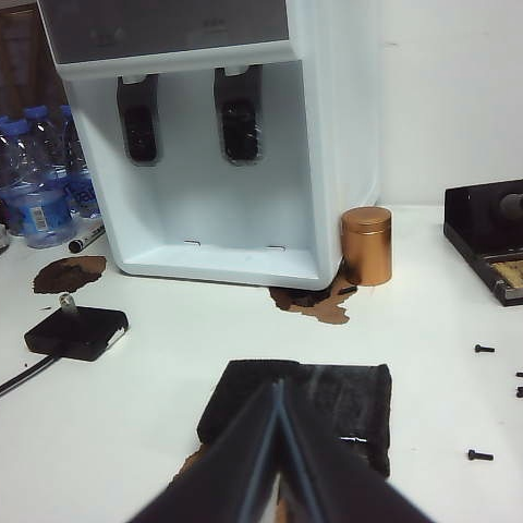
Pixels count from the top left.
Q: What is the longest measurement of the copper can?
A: 0.074 metres.
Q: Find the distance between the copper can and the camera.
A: 0.449 metres.
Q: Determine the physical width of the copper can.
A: 0.044 metres.
